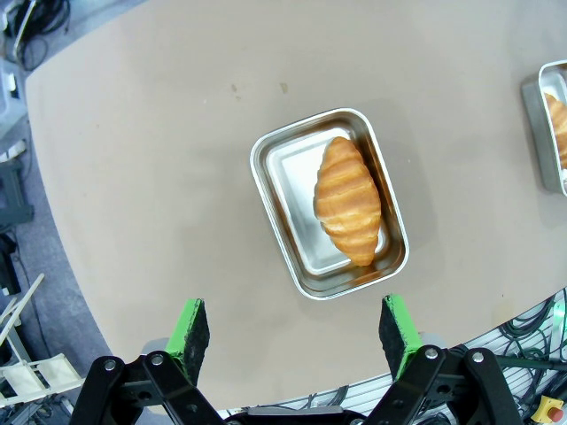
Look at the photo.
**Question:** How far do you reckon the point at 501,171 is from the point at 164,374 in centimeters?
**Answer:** 43.4

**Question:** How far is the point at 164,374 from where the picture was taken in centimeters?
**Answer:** 8.3

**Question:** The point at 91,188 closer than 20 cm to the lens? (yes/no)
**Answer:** no

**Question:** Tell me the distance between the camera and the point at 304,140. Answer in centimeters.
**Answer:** 35.9

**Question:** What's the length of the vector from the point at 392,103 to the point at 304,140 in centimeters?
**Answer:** 11.5

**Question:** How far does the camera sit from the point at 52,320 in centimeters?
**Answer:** 134.5

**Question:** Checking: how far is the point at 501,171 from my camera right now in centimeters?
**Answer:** 35.2

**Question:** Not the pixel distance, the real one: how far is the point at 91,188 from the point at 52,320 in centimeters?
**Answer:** 149.1

